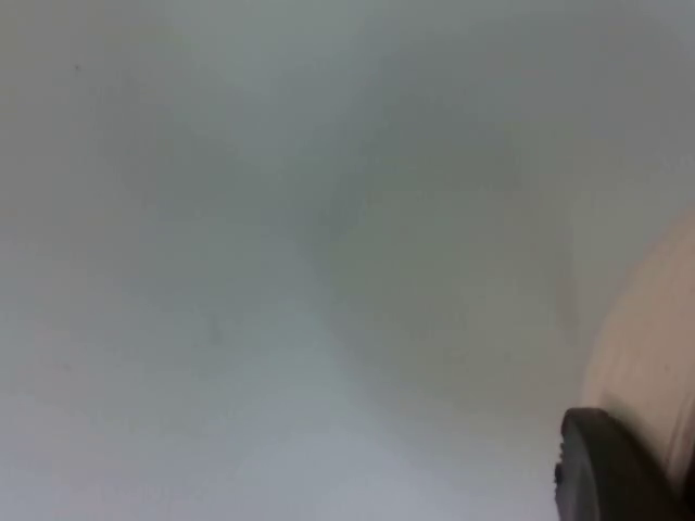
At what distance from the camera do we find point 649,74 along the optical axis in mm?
205

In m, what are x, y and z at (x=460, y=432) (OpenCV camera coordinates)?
(0.034, 0.049, 0.205)

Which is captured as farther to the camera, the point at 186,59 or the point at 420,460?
the point at 420,460

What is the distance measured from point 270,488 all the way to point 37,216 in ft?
0.319

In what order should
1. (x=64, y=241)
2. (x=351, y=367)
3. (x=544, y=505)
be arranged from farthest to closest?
(x=544, y=505) > (x=351, y=367) > (x=64, y=241)

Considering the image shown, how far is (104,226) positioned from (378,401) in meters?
0.091

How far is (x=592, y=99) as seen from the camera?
20.1 centimetres

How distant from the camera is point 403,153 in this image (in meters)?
0.188

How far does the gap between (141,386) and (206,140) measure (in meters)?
0.068

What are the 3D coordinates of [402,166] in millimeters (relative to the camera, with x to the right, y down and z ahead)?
(14, -30, 189)

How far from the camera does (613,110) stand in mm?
203

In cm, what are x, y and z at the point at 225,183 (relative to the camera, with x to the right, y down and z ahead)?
(-3.4, -2.4, 17.7)

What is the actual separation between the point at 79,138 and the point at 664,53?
170 millimetres

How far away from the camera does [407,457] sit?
0.202m

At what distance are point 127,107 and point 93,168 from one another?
0.017 m

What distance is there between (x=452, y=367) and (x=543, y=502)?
57 millimetres

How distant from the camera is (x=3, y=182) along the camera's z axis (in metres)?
0.164

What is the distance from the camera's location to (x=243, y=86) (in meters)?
0.175

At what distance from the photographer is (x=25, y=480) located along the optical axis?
17.5 cm

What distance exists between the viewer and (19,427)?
0.568 ft

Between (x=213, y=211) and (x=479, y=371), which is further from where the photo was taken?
(x=479, y=371)

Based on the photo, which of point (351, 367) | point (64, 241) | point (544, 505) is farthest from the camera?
point (544, 505)
